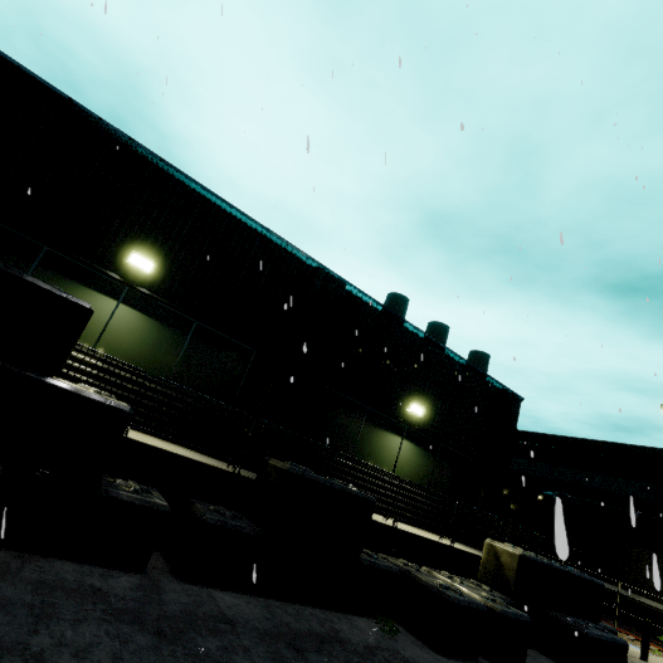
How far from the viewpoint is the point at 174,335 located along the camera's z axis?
322 inches

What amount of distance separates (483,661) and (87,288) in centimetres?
960

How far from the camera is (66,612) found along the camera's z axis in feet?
11.8

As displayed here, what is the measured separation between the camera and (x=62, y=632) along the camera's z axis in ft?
10.8

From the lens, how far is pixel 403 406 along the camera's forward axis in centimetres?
1138

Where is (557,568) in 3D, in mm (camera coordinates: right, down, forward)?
(5434, 5715, 10075)

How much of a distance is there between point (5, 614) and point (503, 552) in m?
9.71

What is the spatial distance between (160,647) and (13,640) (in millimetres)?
1217

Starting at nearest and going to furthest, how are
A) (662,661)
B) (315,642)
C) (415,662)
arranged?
(315,642) → (415,662) → (662,661)

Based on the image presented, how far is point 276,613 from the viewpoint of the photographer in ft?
18.0

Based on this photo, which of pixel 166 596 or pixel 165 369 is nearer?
pixel 166 596

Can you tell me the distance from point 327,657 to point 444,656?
8.92ft

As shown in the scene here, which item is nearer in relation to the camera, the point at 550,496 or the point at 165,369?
the point at 165,369

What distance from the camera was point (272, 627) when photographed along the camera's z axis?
16.4ft

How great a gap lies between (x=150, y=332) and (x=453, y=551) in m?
8.39

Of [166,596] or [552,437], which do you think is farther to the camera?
[552,437]

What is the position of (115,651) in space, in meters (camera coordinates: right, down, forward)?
(-1.84, 2.70, 3.33)

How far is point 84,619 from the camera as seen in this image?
11.8ft

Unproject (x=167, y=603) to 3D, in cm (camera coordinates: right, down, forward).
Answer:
(-188, 310, 453)

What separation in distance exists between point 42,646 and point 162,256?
6534 millimetres

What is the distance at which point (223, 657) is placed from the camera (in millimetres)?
3900

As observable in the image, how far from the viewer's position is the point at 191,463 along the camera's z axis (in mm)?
6416

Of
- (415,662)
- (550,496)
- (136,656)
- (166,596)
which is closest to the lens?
(136,656)
